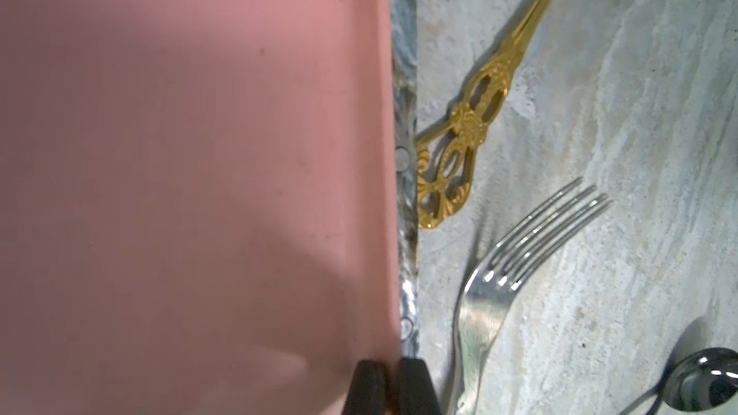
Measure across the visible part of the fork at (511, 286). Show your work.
Actual size: about 9.5 cm
Edge pixels: (452, 388), (576, 178)
Size in the image = sqrt((576 - 452)^2 + (388 - 178)^2) = 244 px
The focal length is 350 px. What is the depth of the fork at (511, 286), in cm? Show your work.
Depth = focal length * actual size / size in the image = 350 * 9.5 / 244 = 13.6 cm
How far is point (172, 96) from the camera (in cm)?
7.4
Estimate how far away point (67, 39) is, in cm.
6.6
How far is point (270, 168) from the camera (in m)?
0.09
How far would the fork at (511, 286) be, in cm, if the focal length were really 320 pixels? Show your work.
Depth = focal length * actual size / size in the image = 320 * 9.5 / 244 = 12.5 cm
